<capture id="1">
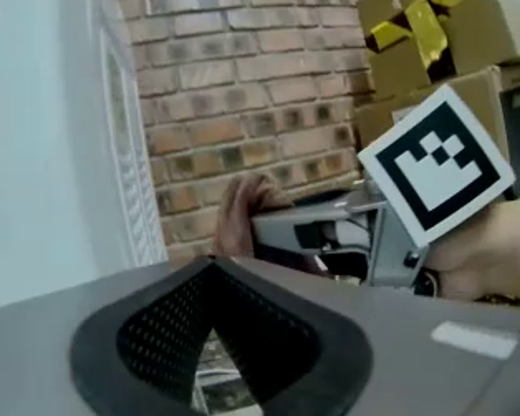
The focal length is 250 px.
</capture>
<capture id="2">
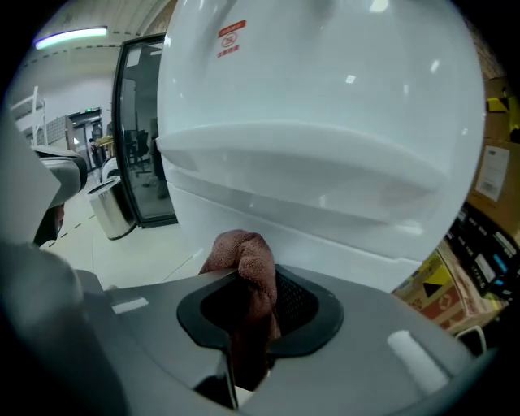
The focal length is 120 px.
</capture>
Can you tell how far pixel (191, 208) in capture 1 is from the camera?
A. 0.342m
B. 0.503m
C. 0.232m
B.
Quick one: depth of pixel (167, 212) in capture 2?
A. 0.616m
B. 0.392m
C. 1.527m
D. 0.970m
A.
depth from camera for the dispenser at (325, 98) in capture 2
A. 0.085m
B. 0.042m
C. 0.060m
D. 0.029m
C.
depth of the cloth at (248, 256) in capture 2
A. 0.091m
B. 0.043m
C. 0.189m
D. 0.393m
A.
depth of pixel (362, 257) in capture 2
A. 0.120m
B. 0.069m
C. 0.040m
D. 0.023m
B.
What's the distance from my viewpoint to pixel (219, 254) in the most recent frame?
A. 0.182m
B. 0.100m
B.
